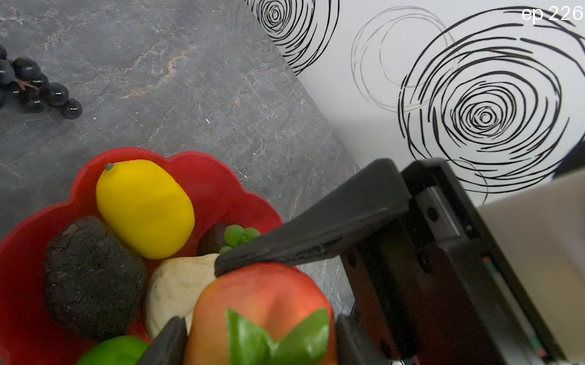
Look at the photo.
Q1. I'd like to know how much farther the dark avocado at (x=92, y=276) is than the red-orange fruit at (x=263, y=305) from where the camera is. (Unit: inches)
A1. 3.1 in.

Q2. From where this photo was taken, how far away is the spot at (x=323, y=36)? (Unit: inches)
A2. 26.5 in.

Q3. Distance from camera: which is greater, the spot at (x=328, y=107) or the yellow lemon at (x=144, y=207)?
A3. The spot at (x=328, y=107).

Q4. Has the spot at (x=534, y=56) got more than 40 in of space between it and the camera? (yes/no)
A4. No.

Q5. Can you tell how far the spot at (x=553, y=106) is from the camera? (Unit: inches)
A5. 21.9 in.

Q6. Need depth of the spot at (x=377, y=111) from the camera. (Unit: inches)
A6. 26.7 in.

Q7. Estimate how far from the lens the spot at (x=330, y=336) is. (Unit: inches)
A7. 3.4 in.

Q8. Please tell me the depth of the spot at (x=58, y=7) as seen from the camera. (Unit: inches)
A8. 11.5 in.

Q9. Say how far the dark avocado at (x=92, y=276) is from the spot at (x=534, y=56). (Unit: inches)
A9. 27.8 in.

